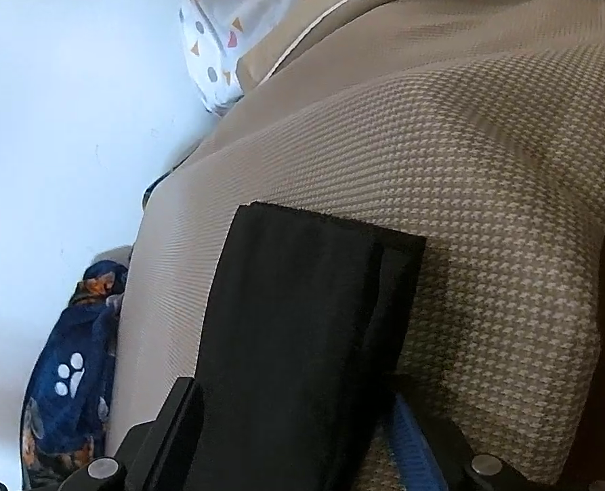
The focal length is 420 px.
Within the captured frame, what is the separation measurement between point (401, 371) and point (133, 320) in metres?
0.483

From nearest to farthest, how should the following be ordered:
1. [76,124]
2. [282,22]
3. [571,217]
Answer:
[571,217] → [282,22] → [76,124]

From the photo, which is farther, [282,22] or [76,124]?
[76,124]

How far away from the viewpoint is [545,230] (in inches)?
3.49

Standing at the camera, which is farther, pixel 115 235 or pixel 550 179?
pixel 115 235

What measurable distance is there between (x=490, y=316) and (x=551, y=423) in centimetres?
3.1

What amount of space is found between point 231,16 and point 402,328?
0.607 m

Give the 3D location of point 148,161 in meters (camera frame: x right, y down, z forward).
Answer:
(-0.280, -0.156, 0.714)

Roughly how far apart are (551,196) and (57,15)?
837 millimetres

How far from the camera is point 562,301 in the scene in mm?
80

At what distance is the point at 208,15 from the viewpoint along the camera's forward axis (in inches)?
23.32

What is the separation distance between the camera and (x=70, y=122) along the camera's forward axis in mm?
636

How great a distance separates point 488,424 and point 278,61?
0.436 metres

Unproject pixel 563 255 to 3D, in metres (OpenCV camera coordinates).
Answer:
(0.061, 0.001, 0.083)

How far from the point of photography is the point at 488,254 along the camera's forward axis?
10.0cm

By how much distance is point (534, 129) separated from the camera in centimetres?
11.5

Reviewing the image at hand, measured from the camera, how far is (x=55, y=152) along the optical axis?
627 mm

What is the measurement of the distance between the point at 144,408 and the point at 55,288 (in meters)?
0.367

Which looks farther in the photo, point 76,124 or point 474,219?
point 76,124

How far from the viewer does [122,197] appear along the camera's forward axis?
2.275ft

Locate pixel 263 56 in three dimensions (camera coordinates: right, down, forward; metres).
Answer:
(-0.046, -0.230, 0.468)

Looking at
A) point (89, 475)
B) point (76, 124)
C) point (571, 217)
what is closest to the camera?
point (89, 475)

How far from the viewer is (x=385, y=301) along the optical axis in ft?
0.363
